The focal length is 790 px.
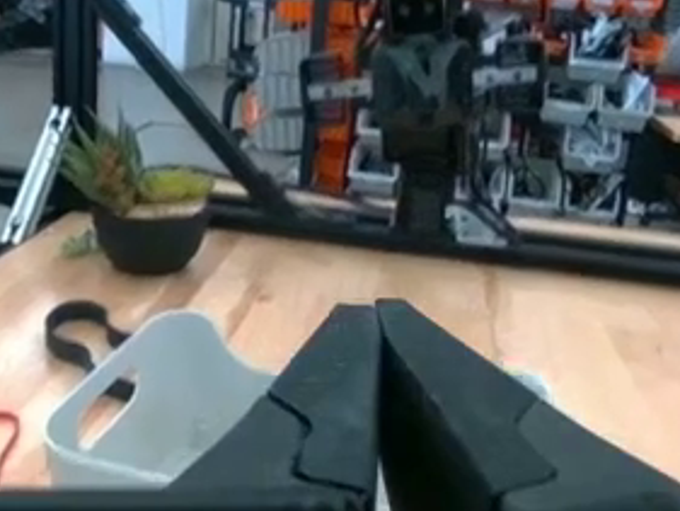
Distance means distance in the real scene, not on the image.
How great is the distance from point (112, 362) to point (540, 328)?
1.257 ft

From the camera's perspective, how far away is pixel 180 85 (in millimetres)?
753

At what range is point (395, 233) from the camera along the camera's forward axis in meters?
0.77

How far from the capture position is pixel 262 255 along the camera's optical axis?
2.374 ft

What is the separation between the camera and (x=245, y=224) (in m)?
0.78

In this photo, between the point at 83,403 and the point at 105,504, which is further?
the point at 83,403

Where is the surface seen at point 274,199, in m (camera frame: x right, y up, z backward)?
(-0.066, 0.056, -0.780)

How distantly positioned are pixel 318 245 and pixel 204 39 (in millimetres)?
4399

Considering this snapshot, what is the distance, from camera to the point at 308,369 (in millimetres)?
82

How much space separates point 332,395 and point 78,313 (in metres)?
0.52

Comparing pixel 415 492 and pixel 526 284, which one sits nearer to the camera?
pixel 415 492

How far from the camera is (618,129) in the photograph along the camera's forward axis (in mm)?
2176

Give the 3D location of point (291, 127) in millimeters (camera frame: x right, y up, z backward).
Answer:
(-176, 457, -2763)

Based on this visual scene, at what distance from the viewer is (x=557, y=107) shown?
2.19 meters

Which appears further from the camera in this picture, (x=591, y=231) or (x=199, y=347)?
(x=591, y=231)

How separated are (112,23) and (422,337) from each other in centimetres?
71.9

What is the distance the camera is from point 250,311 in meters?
0.61

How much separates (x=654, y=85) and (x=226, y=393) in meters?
2.08

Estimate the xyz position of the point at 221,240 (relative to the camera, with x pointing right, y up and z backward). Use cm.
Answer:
(-11.4, 1.4, -74.8)

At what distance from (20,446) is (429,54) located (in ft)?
1.44

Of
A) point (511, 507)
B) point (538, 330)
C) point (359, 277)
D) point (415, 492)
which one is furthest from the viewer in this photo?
point (359, 277)

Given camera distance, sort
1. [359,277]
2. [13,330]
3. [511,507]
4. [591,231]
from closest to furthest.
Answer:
1. [511,507]
2. [13,330]
3. [359,277]
4. [591,231]

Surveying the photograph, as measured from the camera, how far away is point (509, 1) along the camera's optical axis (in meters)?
2.24
